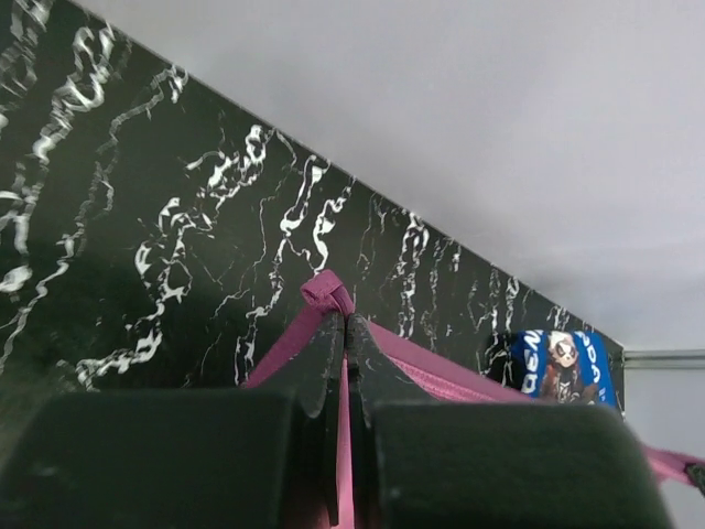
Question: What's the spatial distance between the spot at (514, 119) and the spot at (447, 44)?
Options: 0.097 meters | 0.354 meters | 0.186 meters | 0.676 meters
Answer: 0.097 meters

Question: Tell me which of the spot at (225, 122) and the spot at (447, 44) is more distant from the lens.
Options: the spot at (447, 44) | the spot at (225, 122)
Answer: the spot at (225, 122)

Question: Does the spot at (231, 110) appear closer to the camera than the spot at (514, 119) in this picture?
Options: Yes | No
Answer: No

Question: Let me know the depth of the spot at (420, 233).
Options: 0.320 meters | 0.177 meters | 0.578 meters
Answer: 0.578 meters

